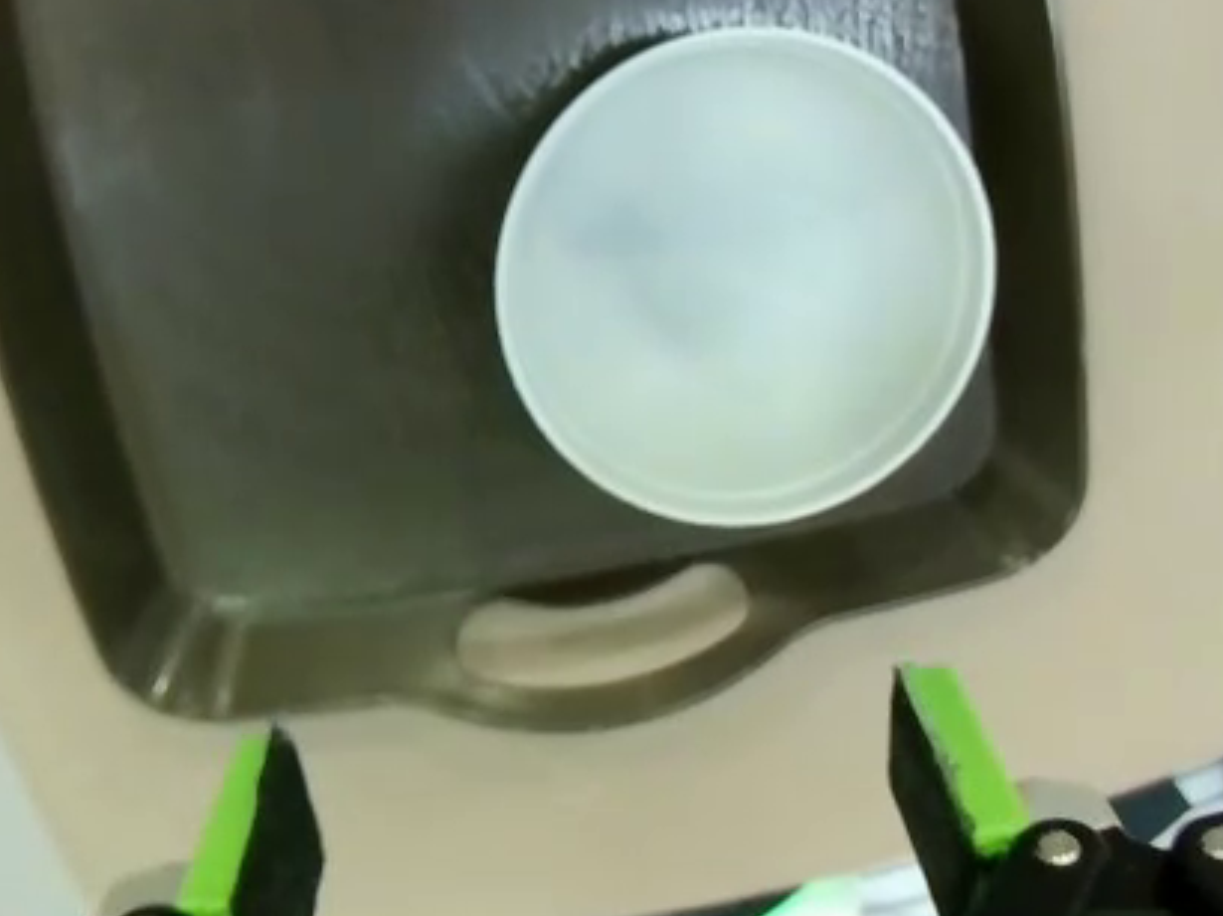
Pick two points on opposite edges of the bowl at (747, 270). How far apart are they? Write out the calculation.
Real span ≈ 11.8 cm
Edges: (745, 28), (745, 526)
Span in the image = 526 − 28 = 498 px
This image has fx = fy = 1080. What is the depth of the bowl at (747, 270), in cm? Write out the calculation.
Depth = focal length × real span / span in the image = 1080 × 11.8 / 498 = 25.6 cm
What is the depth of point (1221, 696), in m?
0.371
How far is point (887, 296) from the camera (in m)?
0.259
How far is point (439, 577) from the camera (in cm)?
30.4
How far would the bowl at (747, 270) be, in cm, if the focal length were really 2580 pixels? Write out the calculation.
Depth = focal length × real span / span in the image = 2580 × 11.8 / 498 = 61.1 cm
